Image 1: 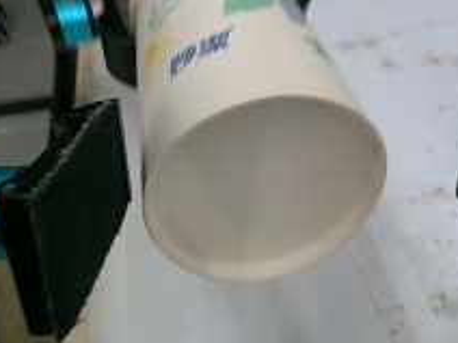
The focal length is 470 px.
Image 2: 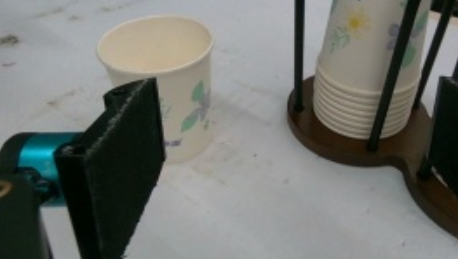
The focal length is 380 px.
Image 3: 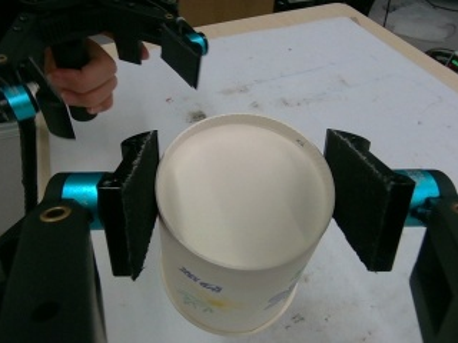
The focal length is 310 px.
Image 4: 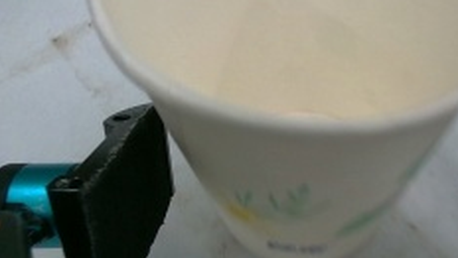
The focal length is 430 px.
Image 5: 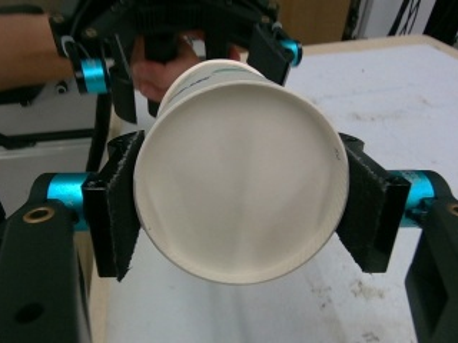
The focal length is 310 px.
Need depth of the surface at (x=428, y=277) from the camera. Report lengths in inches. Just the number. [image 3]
2.8
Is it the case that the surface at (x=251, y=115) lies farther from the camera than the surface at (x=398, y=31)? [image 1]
no
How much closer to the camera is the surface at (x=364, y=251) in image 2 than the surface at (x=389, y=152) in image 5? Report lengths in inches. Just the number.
4.9
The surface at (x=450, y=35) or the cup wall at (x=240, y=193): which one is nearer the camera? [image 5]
cup wall at (x=240, y=193)
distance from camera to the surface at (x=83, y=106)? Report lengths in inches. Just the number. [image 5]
62.2
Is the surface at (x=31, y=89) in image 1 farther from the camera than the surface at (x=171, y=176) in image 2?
yes
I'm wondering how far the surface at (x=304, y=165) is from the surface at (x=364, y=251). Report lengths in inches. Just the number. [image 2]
2.8
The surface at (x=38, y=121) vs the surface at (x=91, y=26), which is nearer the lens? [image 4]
surface at (x=38, y=121)
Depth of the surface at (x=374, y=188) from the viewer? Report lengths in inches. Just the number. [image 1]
4.2
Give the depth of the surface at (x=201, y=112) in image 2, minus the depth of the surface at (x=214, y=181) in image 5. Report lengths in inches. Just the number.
6.6
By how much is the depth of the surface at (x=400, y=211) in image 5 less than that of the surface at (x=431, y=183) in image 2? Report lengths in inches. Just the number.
5.8
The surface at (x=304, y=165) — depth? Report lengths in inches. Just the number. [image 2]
10.1
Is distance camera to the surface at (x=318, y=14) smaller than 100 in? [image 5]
yes
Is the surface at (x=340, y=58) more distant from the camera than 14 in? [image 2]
no
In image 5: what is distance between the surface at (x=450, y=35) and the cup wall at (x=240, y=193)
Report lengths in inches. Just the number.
60.4
